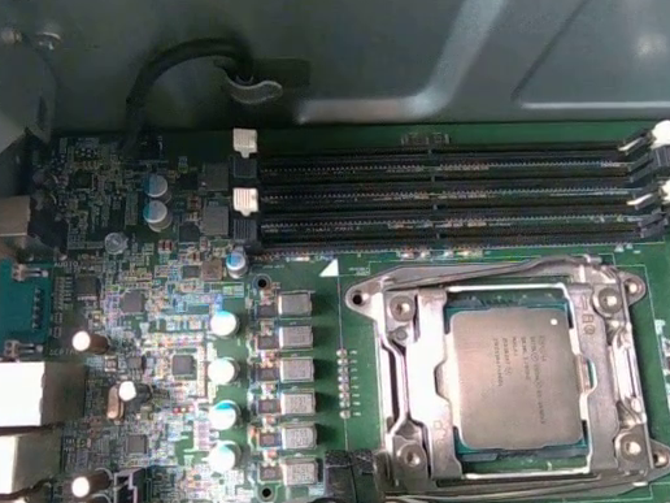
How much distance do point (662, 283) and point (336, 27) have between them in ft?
0.460

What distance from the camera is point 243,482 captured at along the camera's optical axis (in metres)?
0.157

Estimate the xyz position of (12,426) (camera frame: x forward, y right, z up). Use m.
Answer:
(0.135, -0.089, -0.048)

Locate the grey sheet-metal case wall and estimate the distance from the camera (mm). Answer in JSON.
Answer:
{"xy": [417, 27], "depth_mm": 147}

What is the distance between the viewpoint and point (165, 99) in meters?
0.167

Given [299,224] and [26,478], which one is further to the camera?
[299,224]

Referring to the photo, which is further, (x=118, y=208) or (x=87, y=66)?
(x=118, y=208)

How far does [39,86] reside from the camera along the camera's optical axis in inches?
5.41

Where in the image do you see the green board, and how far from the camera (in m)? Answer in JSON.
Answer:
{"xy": [287, 230], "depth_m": 0.176}

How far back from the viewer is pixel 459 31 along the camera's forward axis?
0.488ft

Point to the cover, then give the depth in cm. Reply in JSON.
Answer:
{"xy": [605, 380], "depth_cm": 16.5}

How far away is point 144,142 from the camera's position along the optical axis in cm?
18.2

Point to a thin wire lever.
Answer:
[497,270]

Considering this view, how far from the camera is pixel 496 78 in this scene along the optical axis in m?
0.169

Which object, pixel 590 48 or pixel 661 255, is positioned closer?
pixel 590 48

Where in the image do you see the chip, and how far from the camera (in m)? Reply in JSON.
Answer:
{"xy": [520, 377], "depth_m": 0.162}

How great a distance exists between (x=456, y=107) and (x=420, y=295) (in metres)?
0.069

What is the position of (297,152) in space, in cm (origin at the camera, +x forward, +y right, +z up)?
(18.3, -1.3, 3.5)

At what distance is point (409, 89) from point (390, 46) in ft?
0.082

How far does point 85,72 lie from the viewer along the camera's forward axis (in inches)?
5.89

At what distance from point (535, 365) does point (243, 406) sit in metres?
0.094

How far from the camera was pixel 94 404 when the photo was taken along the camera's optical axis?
6.28 inches
